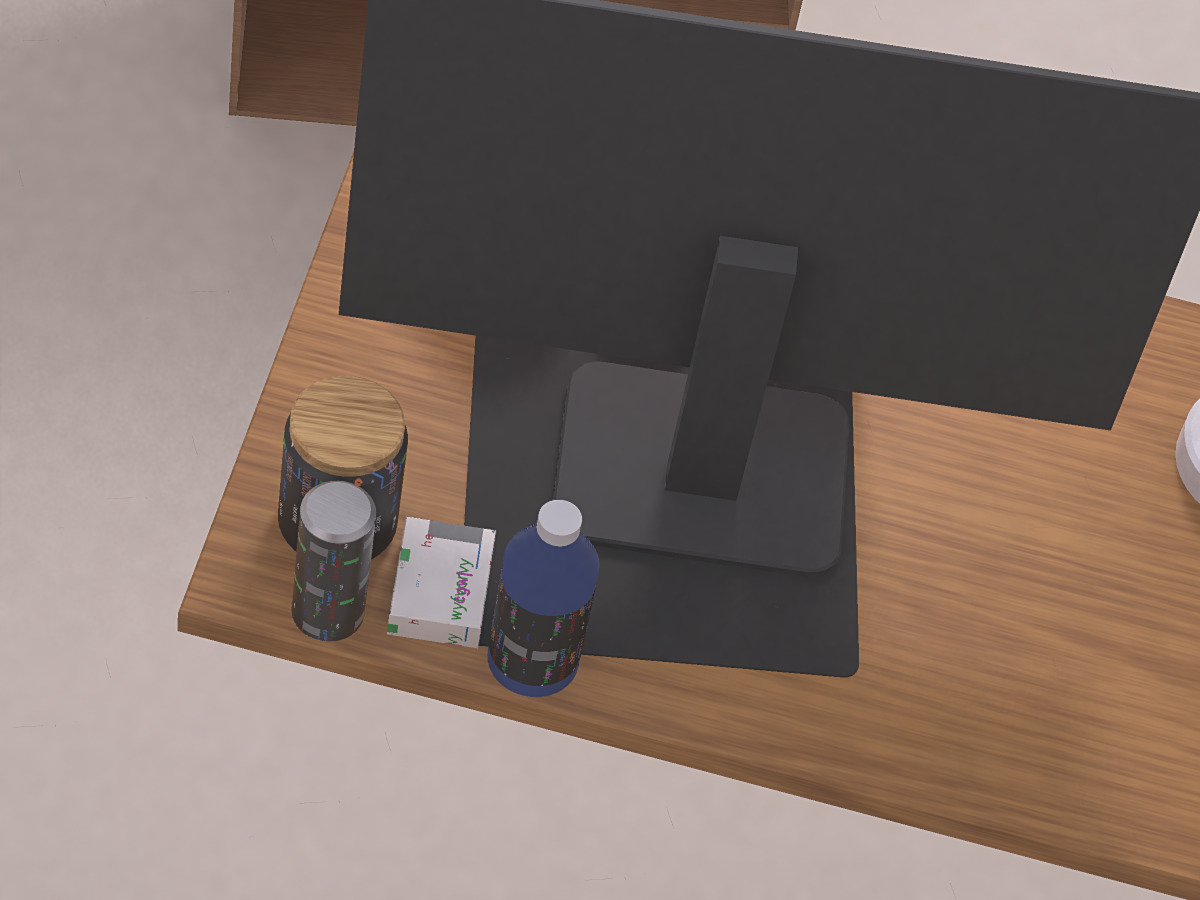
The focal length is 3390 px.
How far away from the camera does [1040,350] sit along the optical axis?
242.7 centimetres

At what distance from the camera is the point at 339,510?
2361mm

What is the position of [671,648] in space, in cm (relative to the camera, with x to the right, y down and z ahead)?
(5.2, 14.6, 248.6)

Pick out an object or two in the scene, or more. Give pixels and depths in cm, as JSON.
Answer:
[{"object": "box", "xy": [441, 582], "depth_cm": 246.3}, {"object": "bottle", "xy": [543, 603], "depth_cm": 235.0}]

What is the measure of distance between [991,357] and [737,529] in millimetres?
243

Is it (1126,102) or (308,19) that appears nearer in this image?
(1126,102)

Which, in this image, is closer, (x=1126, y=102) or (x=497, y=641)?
(x=1126, y=102)

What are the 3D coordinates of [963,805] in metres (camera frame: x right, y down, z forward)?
(0.262, 0.256, 2.438)

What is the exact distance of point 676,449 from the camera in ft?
8.26

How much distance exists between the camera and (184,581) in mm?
3375

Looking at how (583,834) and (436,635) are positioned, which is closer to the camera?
(436,635)

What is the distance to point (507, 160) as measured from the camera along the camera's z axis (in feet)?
7.61

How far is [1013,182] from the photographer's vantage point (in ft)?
7.51

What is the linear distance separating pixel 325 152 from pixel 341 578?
1.42 meters

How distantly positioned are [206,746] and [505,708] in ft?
2.87

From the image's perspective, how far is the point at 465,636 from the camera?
2.45 m

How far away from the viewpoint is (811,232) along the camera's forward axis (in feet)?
7.71

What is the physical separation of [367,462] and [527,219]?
207 millimetres
